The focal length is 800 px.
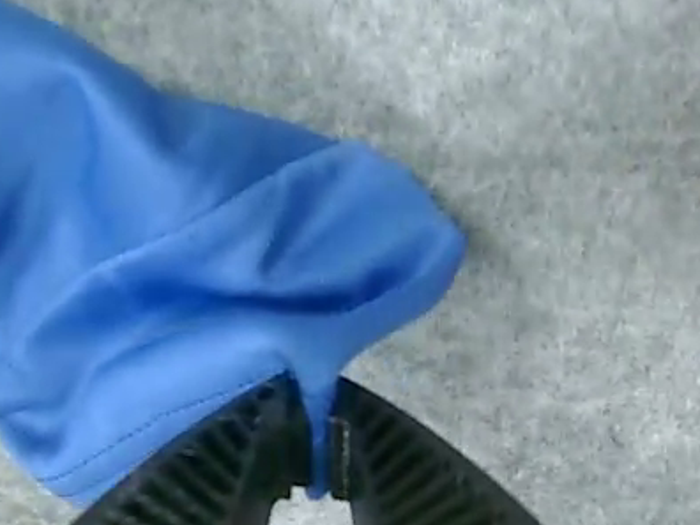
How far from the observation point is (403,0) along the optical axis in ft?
0.52

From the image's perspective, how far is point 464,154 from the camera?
0.16m

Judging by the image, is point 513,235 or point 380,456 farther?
point 513,235

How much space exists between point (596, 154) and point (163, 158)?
3.28 inches

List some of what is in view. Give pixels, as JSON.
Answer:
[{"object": "blue shirt", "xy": [158, 285]}]

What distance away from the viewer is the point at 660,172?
158 mm

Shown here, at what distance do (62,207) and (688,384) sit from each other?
0.13 metres

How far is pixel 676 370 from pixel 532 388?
2.9 cm

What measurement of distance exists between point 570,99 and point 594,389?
0.199 feet

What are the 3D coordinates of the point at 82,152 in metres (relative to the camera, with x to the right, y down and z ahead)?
(-0.051, -0.021, 0.153)

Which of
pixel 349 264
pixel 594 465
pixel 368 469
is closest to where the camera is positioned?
pixel 368 469

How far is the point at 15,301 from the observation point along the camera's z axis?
0.532 ft

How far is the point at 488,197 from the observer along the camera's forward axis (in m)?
0.16

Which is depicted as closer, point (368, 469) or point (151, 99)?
point (368, 469)

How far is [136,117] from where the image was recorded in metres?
0.15

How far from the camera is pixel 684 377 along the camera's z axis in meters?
0.17

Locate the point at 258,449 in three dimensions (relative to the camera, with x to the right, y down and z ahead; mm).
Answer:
(-13, 27, 113)

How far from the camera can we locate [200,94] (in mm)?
167
